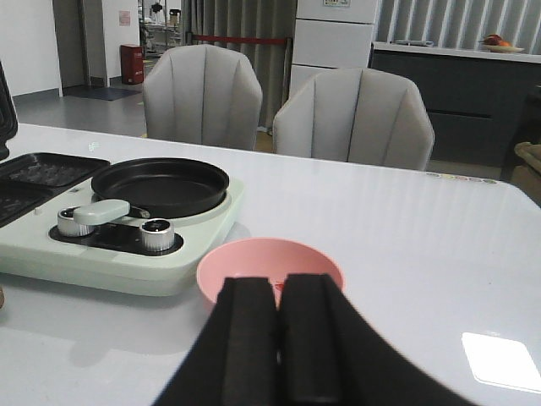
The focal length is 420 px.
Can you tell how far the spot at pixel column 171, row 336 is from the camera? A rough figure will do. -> 15 in
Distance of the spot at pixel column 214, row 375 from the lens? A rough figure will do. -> 3 in
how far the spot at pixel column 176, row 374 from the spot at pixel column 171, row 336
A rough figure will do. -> 13 in
